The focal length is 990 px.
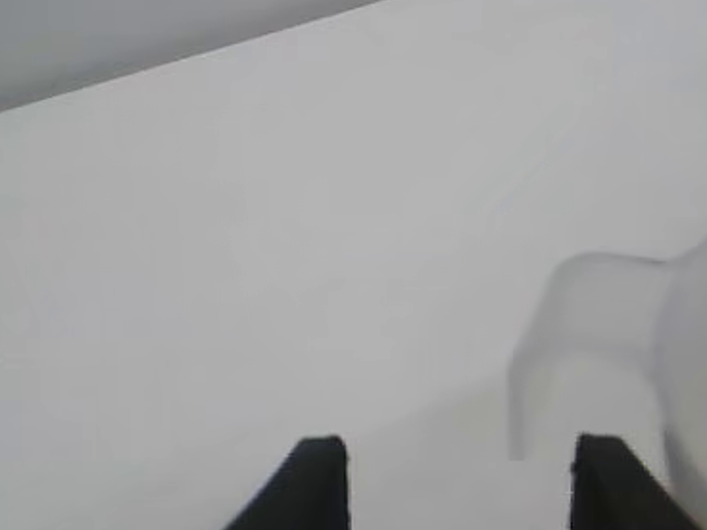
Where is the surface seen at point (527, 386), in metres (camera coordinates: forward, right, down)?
(0.213, 0.038, 0.027)

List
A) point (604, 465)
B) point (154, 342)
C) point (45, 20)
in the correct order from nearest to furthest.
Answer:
point (604, 465) → point (154, 342) → point (45, 20)

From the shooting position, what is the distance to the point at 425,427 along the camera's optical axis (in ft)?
0.69

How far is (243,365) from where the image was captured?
0.23 metres

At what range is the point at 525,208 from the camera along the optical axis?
257mm

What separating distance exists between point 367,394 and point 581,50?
0.15 metres

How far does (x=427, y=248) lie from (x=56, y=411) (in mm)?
94

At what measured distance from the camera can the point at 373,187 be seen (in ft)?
0.90

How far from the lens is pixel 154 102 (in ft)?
1.07

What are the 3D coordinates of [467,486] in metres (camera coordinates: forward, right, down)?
(0.196, 0.023, 0.044)

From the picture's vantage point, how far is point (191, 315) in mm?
246

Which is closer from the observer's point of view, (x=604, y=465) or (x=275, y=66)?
(x=604, y=465)

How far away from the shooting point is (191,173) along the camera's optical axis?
0.29 meters

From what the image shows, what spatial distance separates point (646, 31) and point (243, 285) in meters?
0.16

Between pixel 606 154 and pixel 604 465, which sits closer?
pixel 604 465

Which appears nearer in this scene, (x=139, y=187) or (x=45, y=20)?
(x=139, y=187)

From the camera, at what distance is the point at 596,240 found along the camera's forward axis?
0.24 meters

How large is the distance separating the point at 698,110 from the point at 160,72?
6.91 inches

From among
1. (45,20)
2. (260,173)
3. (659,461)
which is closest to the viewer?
(659,461)

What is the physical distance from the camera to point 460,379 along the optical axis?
21.7 cm

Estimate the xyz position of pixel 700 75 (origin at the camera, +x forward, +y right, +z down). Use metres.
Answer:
(0.291, 0.104, -0.057)

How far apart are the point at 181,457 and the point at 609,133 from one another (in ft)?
0.48

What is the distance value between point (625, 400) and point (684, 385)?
1.4 centimetres
